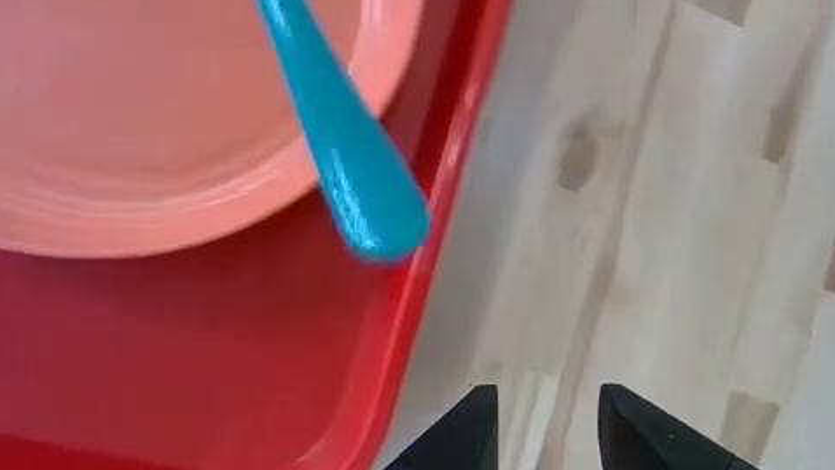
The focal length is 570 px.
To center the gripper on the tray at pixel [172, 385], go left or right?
Pretty sure it's left.
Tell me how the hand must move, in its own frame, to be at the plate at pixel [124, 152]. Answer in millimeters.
It's 174 mm to the left, 39 mm up and 153 mm forward.
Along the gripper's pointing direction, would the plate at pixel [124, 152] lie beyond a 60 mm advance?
Yes.
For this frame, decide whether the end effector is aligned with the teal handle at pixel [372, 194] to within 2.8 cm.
No.
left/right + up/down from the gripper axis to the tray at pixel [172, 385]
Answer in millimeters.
The in-plane displacement from the gripper axis to the tray at pixel [172, 385] amounts to 156 mm to the left and 58 mm down.
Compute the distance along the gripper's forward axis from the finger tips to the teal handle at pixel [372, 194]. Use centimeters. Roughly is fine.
That'd be 3 cm.
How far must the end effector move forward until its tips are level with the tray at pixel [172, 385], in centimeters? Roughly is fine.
12 cm ahead.
